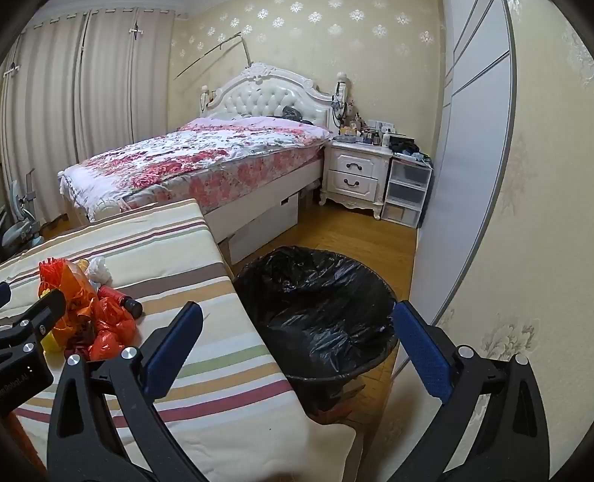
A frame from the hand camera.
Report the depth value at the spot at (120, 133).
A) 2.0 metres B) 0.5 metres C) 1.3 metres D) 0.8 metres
A

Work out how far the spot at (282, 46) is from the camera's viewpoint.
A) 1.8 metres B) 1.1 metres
A

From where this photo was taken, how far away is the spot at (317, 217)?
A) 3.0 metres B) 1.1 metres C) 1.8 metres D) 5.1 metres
C

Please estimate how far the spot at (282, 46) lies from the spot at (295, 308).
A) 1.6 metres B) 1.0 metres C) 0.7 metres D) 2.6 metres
D

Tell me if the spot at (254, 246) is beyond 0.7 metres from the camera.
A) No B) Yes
B

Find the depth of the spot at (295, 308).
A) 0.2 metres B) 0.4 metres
B

